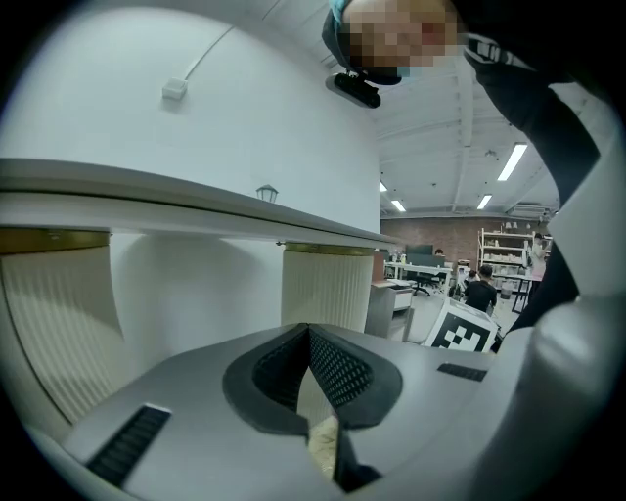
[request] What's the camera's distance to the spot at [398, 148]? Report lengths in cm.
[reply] 205.6 cm
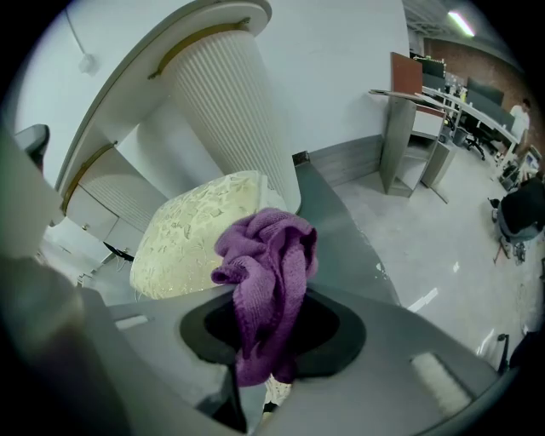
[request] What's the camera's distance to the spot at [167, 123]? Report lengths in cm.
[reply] 47.9 cm
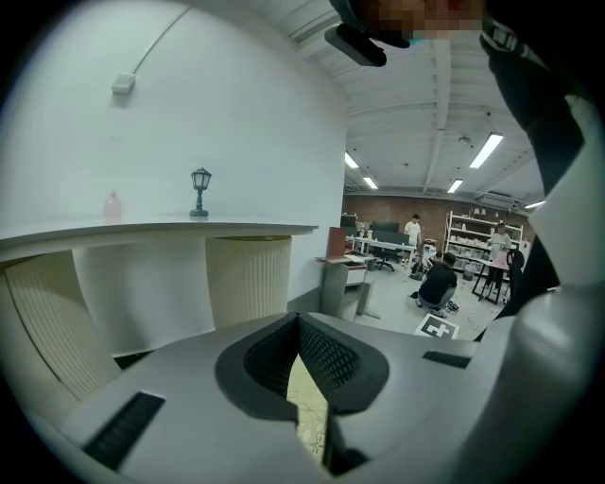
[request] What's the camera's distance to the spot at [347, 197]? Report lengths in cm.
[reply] 507.7 cm
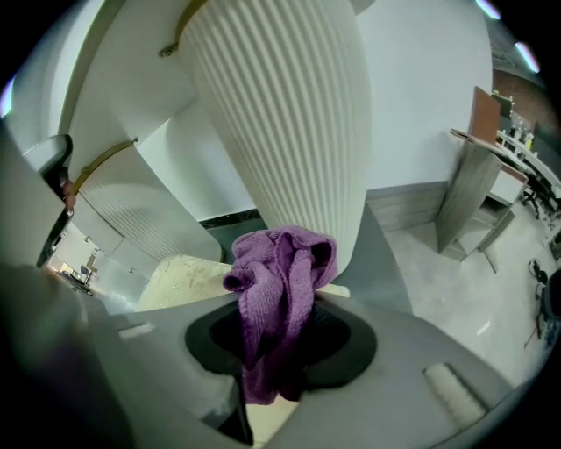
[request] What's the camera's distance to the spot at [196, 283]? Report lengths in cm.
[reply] 14.6 cm
